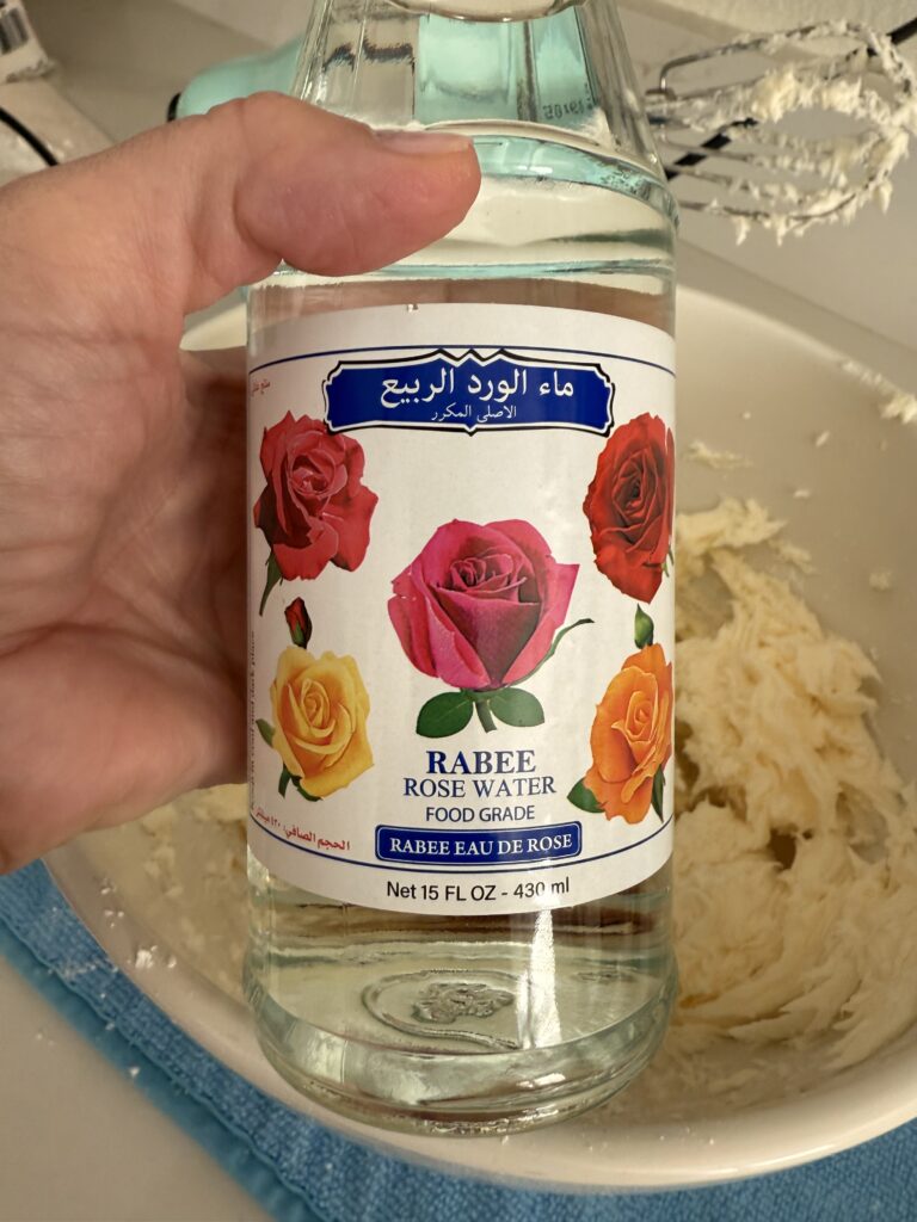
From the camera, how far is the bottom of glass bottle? 25.2 cm.
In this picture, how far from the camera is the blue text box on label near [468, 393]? 23.8 cm.
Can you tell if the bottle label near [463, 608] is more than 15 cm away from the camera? Yes.
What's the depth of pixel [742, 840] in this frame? 33.8 cm.
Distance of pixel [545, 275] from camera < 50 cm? Yes.
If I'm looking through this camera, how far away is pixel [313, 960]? 26.5 cm.
